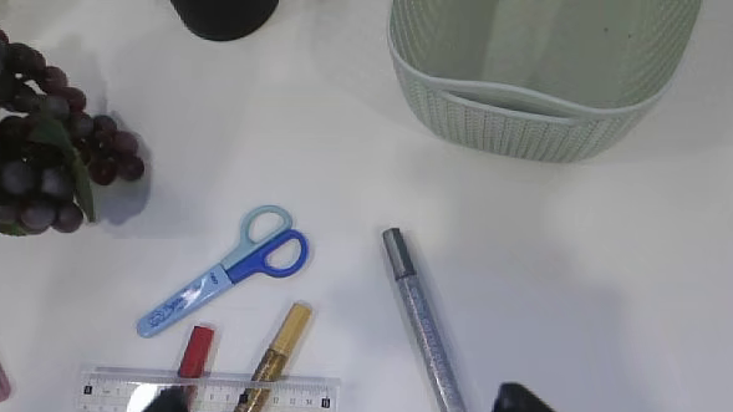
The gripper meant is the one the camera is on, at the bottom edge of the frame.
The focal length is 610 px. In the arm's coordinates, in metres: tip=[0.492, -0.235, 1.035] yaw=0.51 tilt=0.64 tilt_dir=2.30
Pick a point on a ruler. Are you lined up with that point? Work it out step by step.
Ruler: at (209, 398)
Spot straight below the gripper: (395, 398)
Offset right in the picture ≈ -0.112 m
Offset up in the picture ≈ 0.001 m
Picture right, in the arm's axes = (cos(yaw), sin(yaw)) = (cos(0.51), sin(0.51)) = (0.873, 0.488)
Picture up, in the arm's axes = (-sin(yaw), cos(yaw)) = (-0.488, 0.873)
Move = offset right * picture right + offset up * picture up = -0.112 * (0.873, 0.488) + 0.001 * (-0.488, 0.873) = (-0.098, -0.054) m
Target = tip + move = (0.492, -0.235) + (-0.098, -0.054) = (0.394, -0.289) m
Distance to move = sqrt((-0.098)^2 + (-0.054)^2) = 0.112 m
Lined up (within 0.02 m)? 0.112 >= 0.02, so no
